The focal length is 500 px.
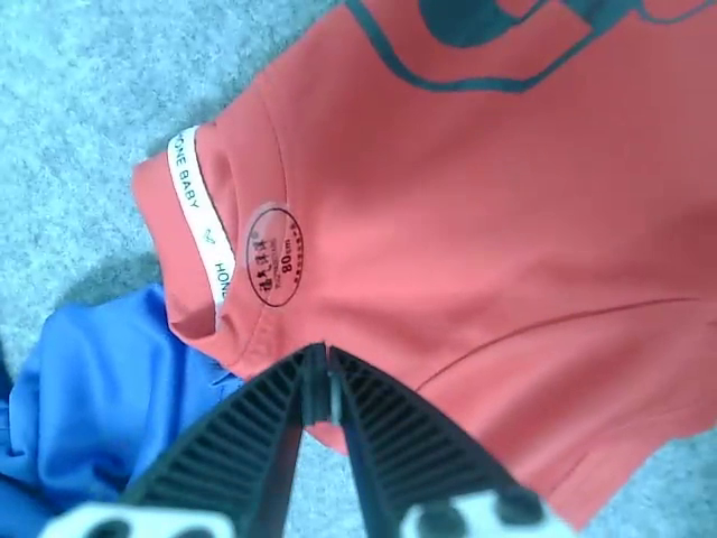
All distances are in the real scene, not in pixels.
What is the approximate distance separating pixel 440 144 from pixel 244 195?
0.210ft

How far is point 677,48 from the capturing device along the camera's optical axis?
153 mm

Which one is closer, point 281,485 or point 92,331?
point 281,485

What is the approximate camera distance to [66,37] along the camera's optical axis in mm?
173

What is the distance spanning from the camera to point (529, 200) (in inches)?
6.21

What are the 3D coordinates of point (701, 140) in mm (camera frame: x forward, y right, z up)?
(154, 105, 39)

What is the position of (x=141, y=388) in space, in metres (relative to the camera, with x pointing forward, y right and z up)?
(0.196, -0.083, -0.046)

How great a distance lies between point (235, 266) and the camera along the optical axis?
162 mm

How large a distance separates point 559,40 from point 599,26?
1.2 cm

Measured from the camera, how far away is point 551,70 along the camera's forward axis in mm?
159

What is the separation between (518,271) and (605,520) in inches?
4.52

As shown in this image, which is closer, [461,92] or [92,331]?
[461,92]

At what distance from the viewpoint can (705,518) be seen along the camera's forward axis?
7.66 inches

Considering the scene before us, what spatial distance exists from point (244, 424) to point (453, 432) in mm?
40

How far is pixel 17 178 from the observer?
0.624ft

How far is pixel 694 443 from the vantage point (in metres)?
0.19

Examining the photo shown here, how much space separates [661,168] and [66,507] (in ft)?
0.81

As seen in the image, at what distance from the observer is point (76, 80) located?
0.18 meters

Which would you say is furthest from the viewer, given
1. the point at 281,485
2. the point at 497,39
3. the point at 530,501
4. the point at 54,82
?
the point at 54,82

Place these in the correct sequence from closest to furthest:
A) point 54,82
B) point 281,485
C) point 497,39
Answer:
point 281,485, point 497,39, point 54,82

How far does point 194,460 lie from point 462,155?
0.12m

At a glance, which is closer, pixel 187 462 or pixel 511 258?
pixel 187 462

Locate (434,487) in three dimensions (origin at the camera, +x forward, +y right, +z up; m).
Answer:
(0.083, 0.013, -0.036)
